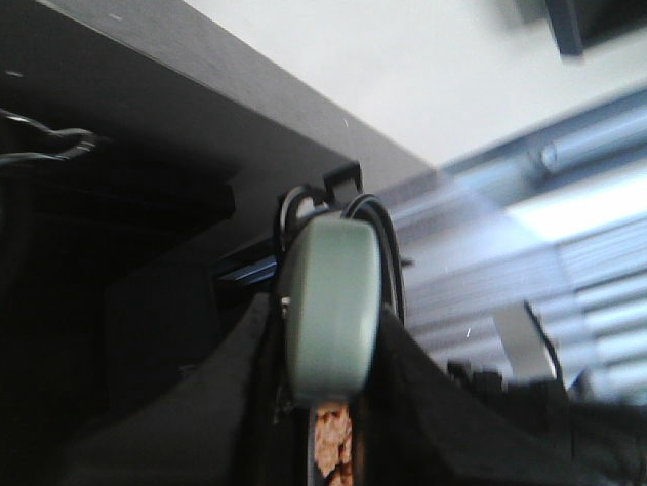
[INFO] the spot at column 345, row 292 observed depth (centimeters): 9.9
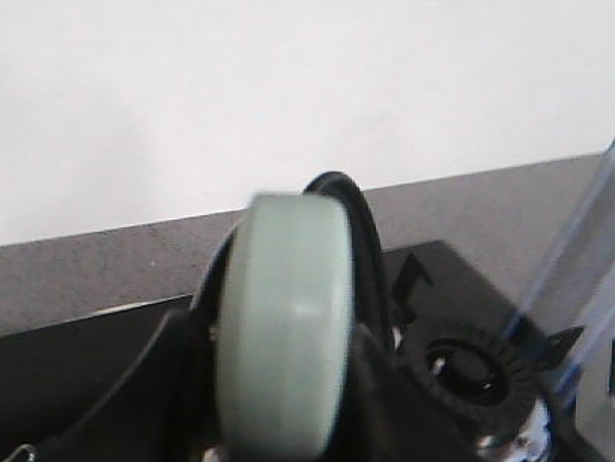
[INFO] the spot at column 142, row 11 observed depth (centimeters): 53.3
